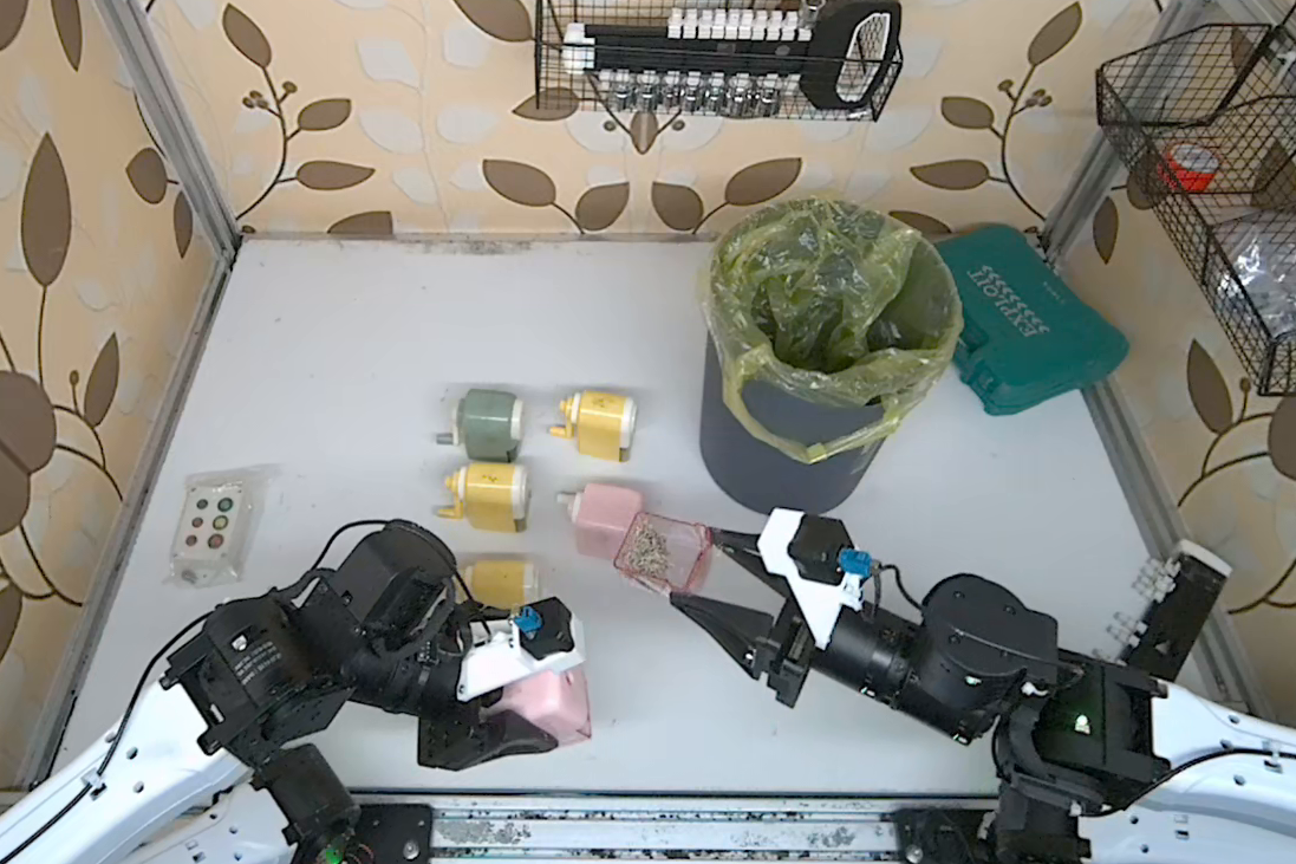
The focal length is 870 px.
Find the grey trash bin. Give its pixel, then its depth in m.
(754, 476), 0.987 m
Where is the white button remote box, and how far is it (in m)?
(213, 514), 0.929 m
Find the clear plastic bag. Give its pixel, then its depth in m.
(1281, 266), 0.740 m
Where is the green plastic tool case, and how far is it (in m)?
(1030, 336), 1.054 m
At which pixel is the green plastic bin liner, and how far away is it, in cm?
(857, 301), 82.4 cm
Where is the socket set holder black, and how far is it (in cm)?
(702, 63), 85.7 cm
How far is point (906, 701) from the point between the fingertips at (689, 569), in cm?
16.4
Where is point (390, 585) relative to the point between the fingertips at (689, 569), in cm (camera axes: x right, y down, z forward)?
-19.6, -1.6, -9.2
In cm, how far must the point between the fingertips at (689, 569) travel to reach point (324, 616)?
25.4
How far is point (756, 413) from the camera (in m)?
0.80
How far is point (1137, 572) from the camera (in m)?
0.92
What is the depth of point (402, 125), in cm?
111.5
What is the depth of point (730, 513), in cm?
96.5
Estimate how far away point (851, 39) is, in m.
0.84
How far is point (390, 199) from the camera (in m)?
1.21
